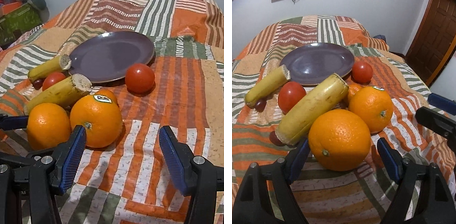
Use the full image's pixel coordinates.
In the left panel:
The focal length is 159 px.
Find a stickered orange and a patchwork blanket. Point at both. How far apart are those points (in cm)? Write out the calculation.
Stickered orange: pixel (97, 121), depth ≈ 16.3 cm
Patchwork blanket: pixel (180, 84), depth ≈ 24.9 cm
Gap in the image plane ≈ 13.0 cm
Depth gap = 24.9 − 16.3 = 8.6 cm
Total distance = √(gap in the image plane² + depth gap²) = √(13.0² + 8.6²) = 15.6 cm
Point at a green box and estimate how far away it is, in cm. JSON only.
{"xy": [15, 22], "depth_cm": 114.1}
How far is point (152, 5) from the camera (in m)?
0.507
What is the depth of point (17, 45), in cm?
42.8
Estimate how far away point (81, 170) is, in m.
0.155
